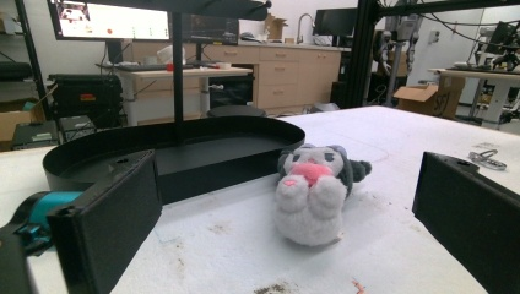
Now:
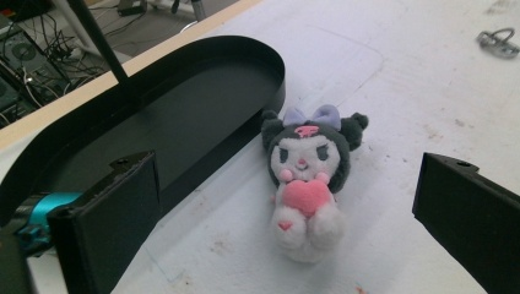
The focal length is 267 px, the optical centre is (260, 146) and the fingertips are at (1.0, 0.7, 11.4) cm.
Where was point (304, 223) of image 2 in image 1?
[307, 186]
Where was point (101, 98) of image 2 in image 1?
[151, 128]
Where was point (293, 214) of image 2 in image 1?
[298, 177]
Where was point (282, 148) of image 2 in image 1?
[295, 154]
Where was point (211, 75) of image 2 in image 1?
[243, 139]
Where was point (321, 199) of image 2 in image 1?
[326, 173]
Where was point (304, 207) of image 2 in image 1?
[309, 175]
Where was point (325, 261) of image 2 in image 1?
[322, 256]
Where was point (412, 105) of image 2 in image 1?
[413, 180]
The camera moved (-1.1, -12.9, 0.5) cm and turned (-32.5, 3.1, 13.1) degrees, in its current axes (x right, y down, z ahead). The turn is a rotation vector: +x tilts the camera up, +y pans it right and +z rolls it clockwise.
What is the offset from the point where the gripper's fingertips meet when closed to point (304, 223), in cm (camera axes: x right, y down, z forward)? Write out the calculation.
Same point in image 1: (307, 186)
Lens distortion: small
With the camera's turn undone = (307, 186) rotated by (32.5, -3.1, -13.1) degrees = (285, 17)
Shift in y = 17 - 223 = -206 px
Pixels from centre = 17 - 146 = -129 px
Depth = (focal length * move down - pixels from centre * move ahead) / shift = (267 * (-12.9) - (-129) * 0.5) / (-206) = (-3444.3 - (-64.5)) / (-206) = -3379.8 / (-206) = 16.4 cm
Right of the camera = (x - centre x) * depth / focal length = (304 - 260) * 16.4 / 267 = 2.7 cm
Down from the camera = (y - centre y) * depth / focal length = (223 - 146) * 16.4 / 267 = 4.7 cm
From the fingertips = (right, down, depth) - fingertips = (2.7, 4.7, 16.4) - (1.0, 0.7, 11.4) = (1.7, 4.0, 5.0) cm
If I closed now, would that point be between the fingertips? no
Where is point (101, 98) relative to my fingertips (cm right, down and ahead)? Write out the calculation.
Same point in image 1: (151, 128)
Lens distortion: small
With the camera's turn undone = (151, 128) rotated by (32.5, -3.1, -13.1) degrees = (87, -15)
Shift in y = -15 - 98 = -113 px
Pixels from centre = -15 - 146 = -161 px
Depth = (focal length * move down - pixels from centre * move ahead) / shift = (267 * (-12.9) - (-161) * 0.5) / (-113) = (-3444.3 - (-80.5)) / (-113) = -3363.8 / (-113) = 29.8 cm
Right of the camera = (x - centre x) * depth / focal length = (101 - 260) * 29.8 / 267 = -17.7 cm
Down from the camera = (y - centre y) * depth / focal length = (98 - 146) * 29.8 / 267 = -5.4 cm
From the fingertips = (right, down, depth) - fingertips = (-17.7, -5.4, 29.8) - (1.0, 0.7, 11.4) = (-18.7, -6.1, 18.4) cm
If I closed now, would that point be between the fingertips? no
